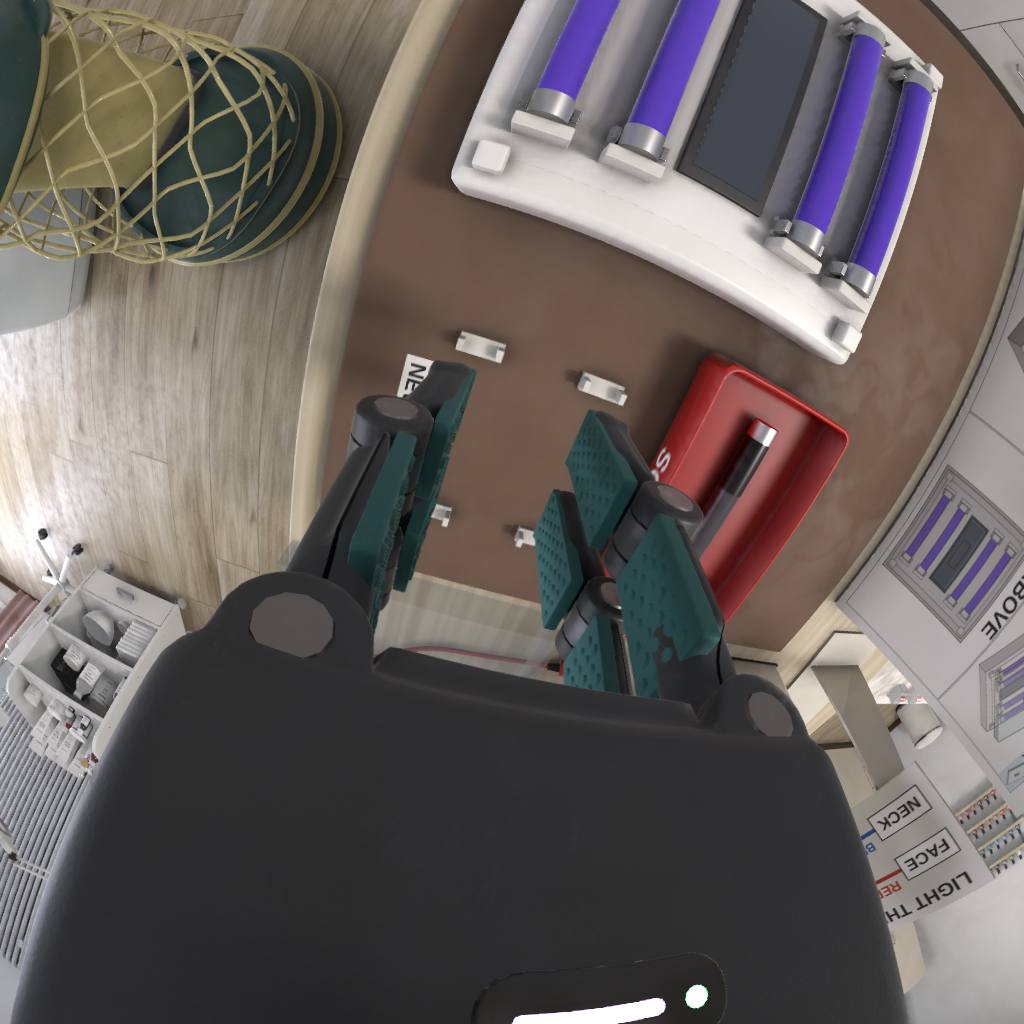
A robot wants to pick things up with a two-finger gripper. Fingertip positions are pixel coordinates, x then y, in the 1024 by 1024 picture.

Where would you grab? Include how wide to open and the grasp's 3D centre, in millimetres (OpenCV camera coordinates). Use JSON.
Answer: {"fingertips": [[583, 346], [614, 422]], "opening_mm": 45, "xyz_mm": [45, -65, 222]}

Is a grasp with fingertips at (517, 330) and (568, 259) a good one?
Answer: No

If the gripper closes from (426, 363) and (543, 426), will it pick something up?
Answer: No

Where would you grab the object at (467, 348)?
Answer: [[430, 319], [529, 372]]

